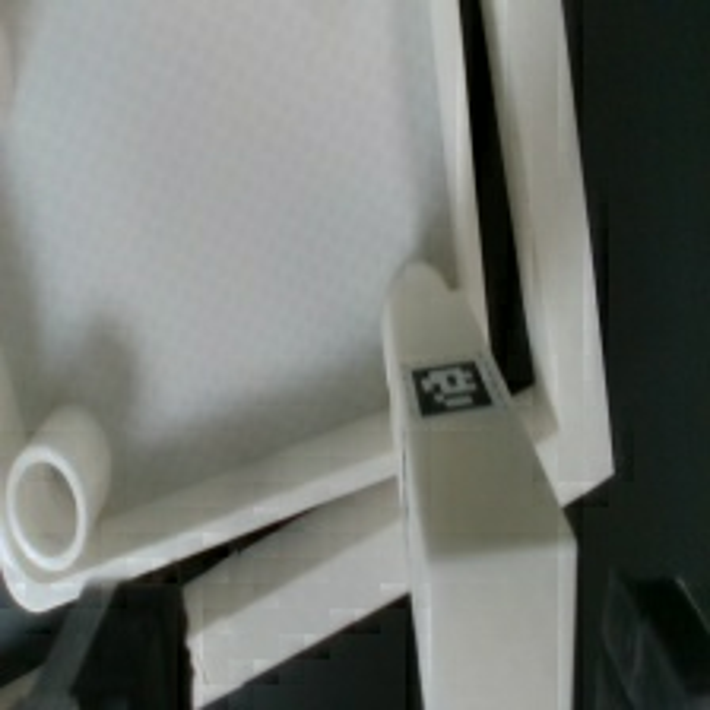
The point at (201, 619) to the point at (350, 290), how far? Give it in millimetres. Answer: 107 mm
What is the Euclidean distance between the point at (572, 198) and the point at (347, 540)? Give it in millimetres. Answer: 121 mm
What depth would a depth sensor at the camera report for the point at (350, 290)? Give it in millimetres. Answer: 224 mm
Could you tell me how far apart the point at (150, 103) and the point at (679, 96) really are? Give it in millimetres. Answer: 222 mm
